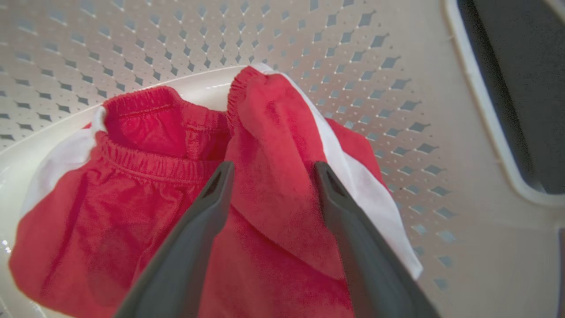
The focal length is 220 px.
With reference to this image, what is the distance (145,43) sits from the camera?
123 millimetres

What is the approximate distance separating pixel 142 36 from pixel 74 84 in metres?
0.052

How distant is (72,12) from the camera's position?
87mm

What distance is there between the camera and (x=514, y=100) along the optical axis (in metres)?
0.229

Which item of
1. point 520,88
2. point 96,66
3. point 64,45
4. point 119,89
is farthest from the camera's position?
point 520,88

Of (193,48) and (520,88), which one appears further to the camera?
(520,88)

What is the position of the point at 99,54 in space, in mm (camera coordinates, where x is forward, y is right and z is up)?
(114, -101, 54)

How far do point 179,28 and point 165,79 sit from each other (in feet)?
0.158

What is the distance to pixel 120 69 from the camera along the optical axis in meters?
0.131

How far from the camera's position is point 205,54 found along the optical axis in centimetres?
14.6

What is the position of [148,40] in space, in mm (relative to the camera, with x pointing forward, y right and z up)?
(121, -77, 65)

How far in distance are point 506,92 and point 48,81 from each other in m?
0.414

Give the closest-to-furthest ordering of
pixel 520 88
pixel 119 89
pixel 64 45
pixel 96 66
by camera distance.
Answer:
pixel 64 45 < pixel 96 66 < pixel 119 89 < pixel 520 88

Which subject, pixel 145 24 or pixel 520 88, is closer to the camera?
pixel 145 24

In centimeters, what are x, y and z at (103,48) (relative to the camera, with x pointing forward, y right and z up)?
(11.2, -9.6, 5.7)

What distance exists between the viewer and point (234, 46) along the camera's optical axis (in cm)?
14.3

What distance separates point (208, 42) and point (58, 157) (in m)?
0.127

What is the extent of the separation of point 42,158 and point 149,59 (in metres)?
0.104

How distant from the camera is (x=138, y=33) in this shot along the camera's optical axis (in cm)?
11.4

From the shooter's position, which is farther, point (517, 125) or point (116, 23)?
point (517, 125)

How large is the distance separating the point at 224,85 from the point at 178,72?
35 mm

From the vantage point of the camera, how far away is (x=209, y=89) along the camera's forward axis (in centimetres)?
17.4

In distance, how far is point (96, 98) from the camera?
14.2cm
